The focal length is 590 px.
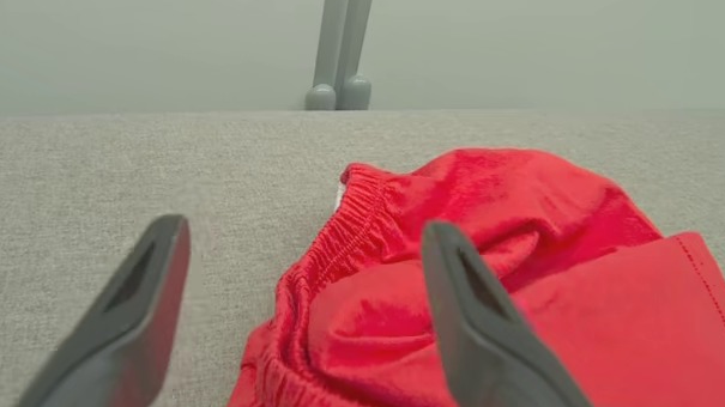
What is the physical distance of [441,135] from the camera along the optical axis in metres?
0.409

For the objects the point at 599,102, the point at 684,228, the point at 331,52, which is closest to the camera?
the point at 684,228

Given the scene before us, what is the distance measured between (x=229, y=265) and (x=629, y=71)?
0.828m

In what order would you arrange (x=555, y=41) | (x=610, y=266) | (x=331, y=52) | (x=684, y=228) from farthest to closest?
(x=555, y=41) > (x=331, y=52) > (x=684, y=228) > (x=610, y=266)

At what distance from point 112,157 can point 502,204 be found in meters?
0.209

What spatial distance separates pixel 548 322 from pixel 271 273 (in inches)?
4.59

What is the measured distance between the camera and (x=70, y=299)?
0.734 feet

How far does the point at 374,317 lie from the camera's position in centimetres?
18.4

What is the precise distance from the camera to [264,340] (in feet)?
0.688

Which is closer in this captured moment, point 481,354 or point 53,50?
point 481,354

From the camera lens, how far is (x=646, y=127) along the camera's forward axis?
49.2cm

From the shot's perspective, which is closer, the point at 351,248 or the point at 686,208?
the point at 351,248

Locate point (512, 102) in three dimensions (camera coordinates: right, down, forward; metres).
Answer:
(0.209, -0.144, 0.863)

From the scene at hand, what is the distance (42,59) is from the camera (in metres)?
0.561

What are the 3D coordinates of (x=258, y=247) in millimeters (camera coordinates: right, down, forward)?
(-49, 21, 273)

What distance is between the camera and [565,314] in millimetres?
212

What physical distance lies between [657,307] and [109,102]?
56.3 cm

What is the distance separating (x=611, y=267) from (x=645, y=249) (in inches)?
1.10

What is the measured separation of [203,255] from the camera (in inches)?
10.25

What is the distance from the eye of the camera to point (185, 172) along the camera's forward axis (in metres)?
0.312

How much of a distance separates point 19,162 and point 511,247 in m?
0.252

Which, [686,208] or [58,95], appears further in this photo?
[58,95]

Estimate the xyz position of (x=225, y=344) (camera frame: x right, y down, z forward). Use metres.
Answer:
(-0.054, 0.055, 0.225)
